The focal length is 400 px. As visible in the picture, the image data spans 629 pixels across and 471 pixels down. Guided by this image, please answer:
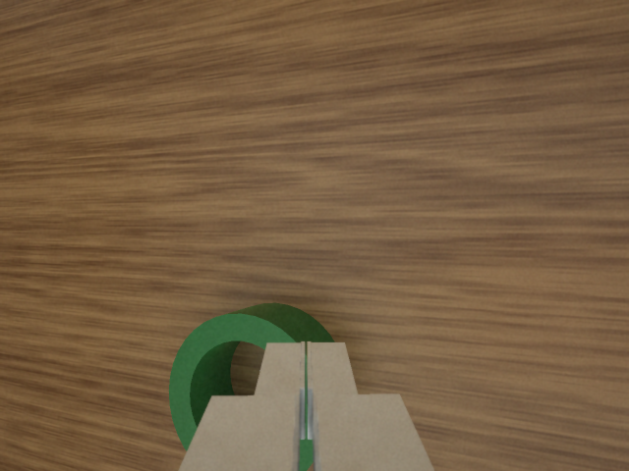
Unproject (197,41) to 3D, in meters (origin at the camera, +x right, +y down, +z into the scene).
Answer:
(-0.094, -0.156, 0.321)

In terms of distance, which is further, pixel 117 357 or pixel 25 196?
pixel 25 196

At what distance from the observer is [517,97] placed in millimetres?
239

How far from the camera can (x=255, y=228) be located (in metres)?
0.299

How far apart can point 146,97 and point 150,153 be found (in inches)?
1.90

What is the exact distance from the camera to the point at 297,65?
29.0 cm

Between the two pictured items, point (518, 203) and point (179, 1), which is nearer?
point (518, 203)

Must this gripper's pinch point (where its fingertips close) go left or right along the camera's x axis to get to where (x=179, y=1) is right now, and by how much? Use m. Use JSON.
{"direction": "left", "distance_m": 0.107}

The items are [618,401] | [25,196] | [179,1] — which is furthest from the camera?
[25,196]

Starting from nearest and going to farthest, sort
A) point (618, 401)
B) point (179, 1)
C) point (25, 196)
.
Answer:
point (618, 401) → point (179, 1) → point (25, 196)

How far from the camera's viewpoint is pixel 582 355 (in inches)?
8.84

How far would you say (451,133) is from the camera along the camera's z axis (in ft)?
0.825

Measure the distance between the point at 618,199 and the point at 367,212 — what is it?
0.141m

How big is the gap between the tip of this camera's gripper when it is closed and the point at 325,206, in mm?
139

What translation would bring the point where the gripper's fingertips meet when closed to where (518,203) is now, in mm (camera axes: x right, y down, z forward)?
(124, -70, 76)

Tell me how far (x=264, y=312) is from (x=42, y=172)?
11.09 inches

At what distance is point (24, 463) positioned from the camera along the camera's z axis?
383 millimetres

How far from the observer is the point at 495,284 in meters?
0.241

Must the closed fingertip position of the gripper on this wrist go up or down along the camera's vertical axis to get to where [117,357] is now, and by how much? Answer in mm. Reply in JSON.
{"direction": "down", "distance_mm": 54}

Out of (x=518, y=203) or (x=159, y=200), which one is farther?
(x=159, y=200)

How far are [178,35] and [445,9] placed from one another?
209 mm

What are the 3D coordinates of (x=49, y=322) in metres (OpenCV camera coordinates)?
(-0.248, 0.081, 0.374)

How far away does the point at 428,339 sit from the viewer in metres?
0.254

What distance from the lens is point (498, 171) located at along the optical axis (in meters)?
0.241

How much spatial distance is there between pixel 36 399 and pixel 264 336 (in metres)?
0.286

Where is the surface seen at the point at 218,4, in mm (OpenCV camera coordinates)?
(-75, -182, 314)

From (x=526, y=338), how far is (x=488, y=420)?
0.055 m
